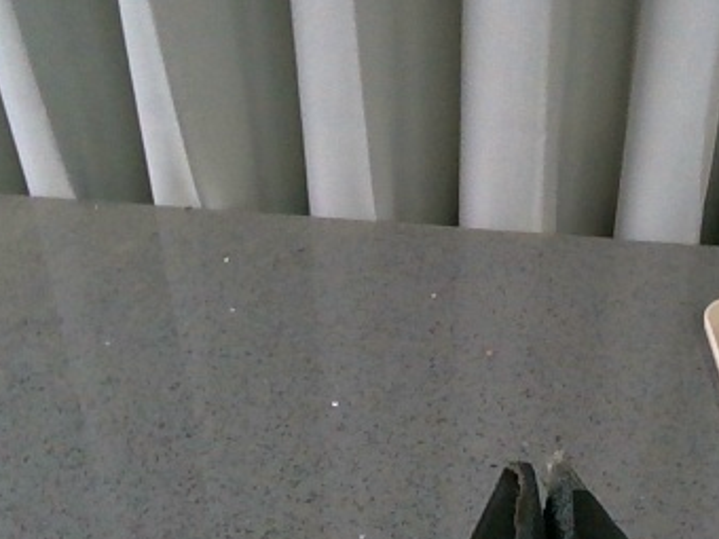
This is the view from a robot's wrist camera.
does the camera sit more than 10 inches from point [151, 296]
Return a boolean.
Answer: true
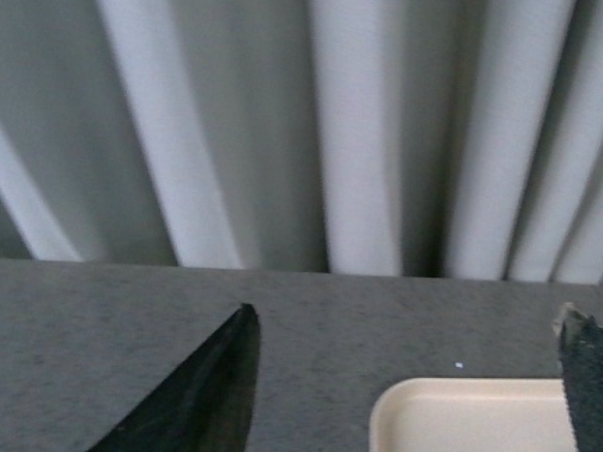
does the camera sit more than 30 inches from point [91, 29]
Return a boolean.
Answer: false
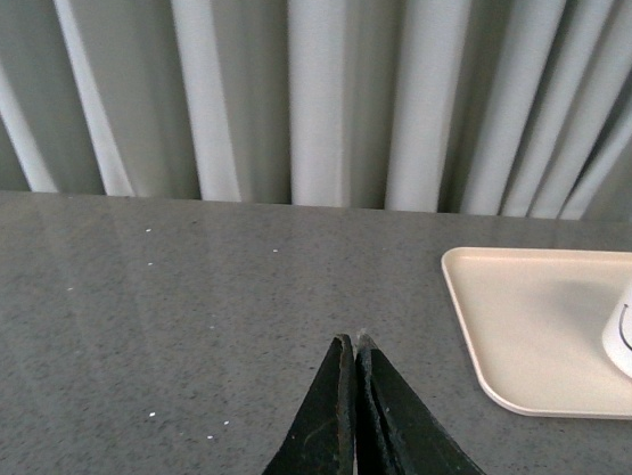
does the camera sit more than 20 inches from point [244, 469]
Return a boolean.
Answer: false
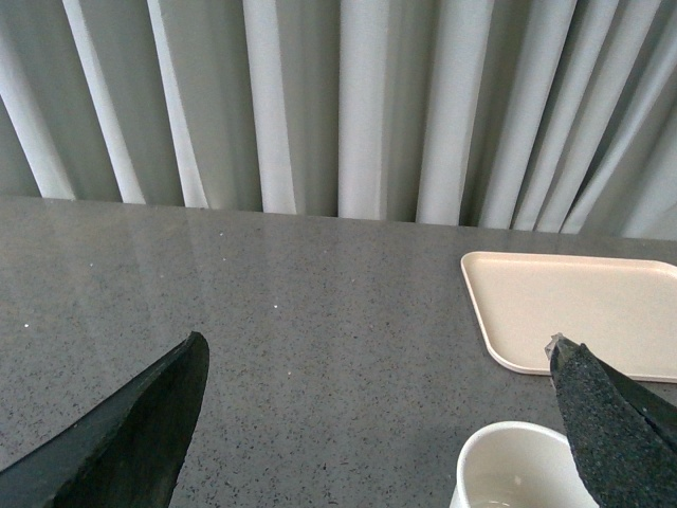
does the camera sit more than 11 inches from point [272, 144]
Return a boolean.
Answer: true
